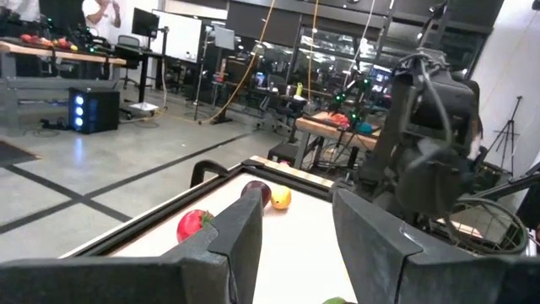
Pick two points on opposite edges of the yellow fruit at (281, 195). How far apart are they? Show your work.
Real span: about 5.8 cm
Edges: (281, 186), (281, 209)
Span in the image = 209 - 186 = 23 px
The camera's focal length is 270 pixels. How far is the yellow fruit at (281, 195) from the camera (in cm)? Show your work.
Depth = focal length * real span / span in the image = 270 * 5.8 / 23 = 68.1 cm
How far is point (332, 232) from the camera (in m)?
0.622
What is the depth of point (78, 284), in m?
0.035
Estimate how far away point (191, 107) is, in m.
4.837
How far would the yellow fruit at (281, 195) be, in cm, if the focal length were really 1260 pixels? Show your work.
Depth = focal length * real span / span in the image = 1260 * 5.8 / 23 = 317.7 cm
